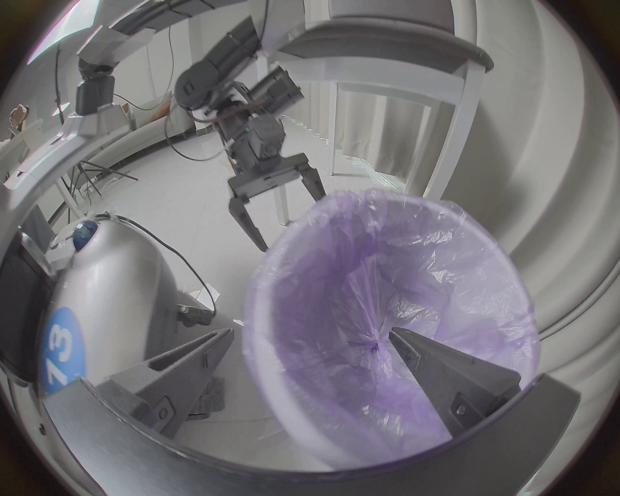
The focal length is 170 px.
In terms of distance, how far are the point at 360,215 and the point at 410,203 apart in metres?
0.057

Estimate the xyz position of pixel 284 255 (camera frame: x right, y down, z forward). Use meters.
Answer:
(-0.017, 0.005, 0.116)

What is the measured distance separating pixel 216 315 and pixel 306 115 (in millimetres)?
1667

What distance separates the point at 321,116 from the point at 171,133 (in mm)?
2005

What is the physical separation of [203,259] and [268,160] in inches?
13.81

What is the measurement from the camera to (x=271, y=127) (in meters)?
0.140

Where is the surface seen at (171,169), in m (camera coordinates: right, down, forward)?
(-1.008, -0.577, 0.935)

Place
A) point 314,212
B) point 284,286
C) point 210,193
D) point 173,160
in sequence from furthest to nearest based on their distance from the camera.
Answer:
1. point 173,160
2. point 210,193
3. point 314,212
4. point 284,286

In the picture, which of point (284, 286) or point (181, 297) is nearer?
point (284, 286)

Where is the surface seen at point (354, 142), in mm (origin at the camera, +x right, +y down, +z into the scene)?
(225, -536, 745)

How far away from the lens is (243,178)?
0.172 m

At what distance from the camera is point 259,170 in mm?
179

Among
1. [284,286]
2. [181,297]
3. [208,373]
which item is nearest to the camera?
[208,373]

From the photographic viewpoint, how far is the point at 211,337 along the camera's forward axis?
0.073m

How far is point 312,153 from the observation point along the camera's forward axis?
891 millimetres

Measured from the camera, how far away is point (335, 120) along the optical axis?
0.525 meters

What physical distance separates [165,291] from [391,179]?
827 millimetres

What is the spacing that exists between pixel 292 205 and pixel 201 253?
31.6cm

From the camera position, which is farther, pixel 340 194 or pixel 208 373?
pixel 340 194

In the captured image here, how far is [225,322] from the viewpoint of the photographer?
0.982 feet

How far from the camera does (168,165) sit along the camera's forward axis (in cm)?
101.6

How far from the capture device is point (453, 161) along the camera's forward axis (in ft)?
0.611

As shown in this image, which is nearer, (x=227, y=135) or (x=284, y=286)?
(x=284, y=286)
